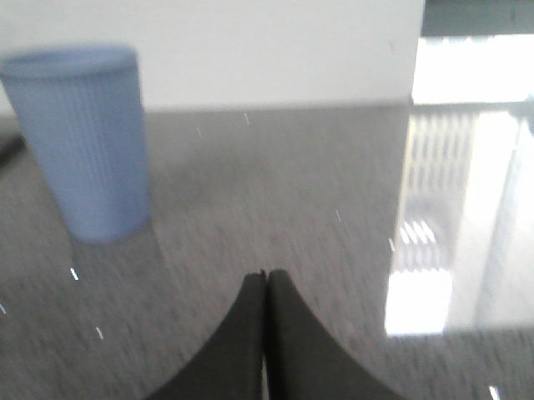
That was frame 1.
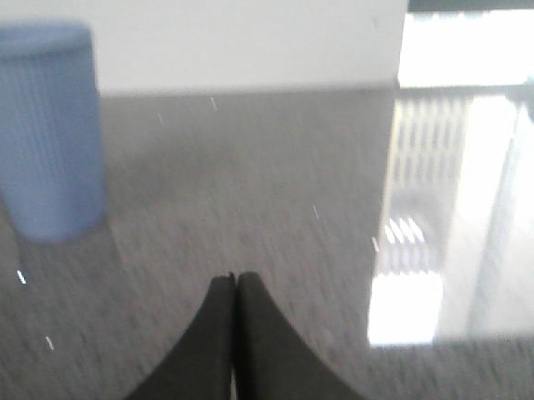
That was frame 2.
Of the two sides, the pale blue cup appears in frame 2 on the left.
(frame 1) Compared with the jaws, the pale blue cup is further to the left in the image.
